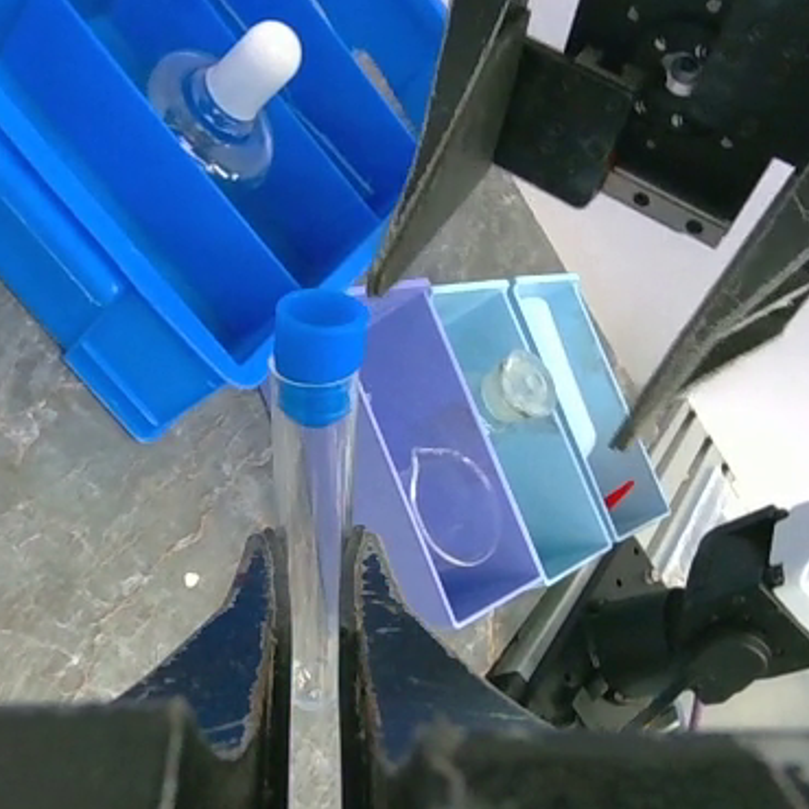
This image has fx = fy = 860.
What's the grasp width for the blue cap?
1.2 centimeters.
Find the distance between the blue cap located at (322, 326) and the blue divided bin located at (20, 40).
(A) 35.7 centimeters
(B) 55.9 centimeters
A
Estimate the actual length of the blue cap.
1.9 centimeters.
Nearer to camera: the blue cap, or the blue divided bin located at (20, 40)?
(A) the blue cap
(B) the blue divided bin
A
